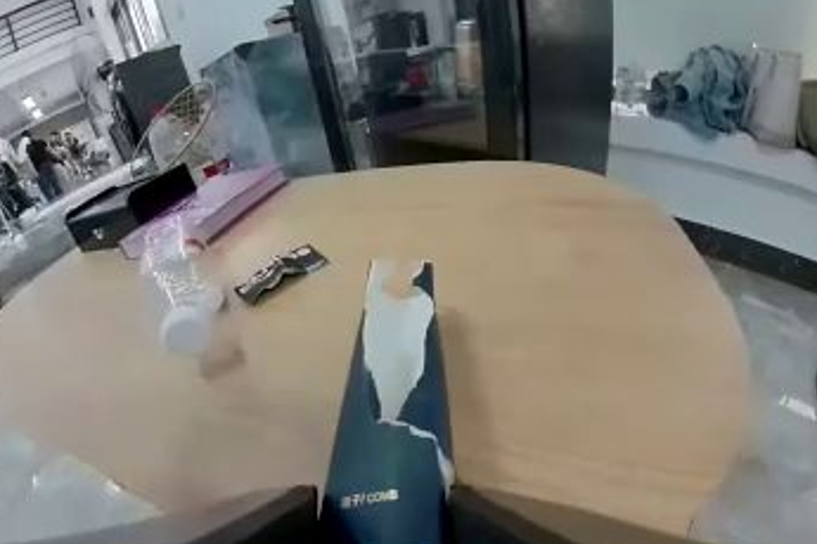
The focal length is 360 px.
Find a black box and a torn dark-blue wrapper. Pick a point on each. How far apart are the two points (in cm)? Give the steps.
Black box: at (121, 209), depth ≈ 48.0 cm
Torn dark-blue wrapper: at (389, 483), depth ≈ 9.9 cm
Offset in the image plane ≈ 45.5 cm
Depth offset = 48.0 − 9.9 = 38.1 cm
Distance = √(offset in the image plane² + depth offset²) = √(45.5² + 38.1²) = 59.3 cm
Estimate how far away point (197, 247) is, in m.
0.284
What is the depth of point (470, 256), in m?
0.284
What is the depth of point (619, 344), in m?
0.183
